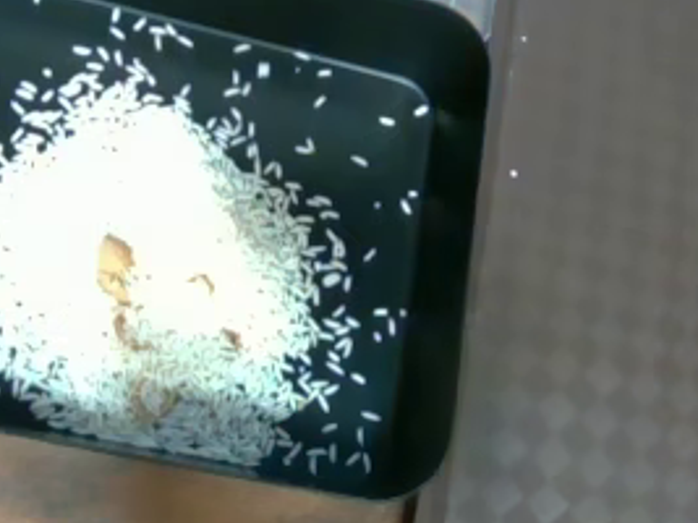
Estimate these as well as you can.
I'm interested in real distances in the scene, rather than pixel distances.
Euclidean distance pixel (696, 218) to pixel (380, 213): 14 cm
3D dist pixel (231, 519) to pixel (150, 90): 16 cm
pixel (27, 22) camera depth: 33 cm
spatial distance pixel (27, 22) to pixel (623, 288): 26 cm
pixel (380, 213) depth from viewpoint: 33 cm
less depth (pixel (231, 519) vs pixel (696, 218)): Pixel (231, 519)
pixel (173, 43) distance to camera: 34 cm
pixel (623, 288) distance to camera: 35 cm
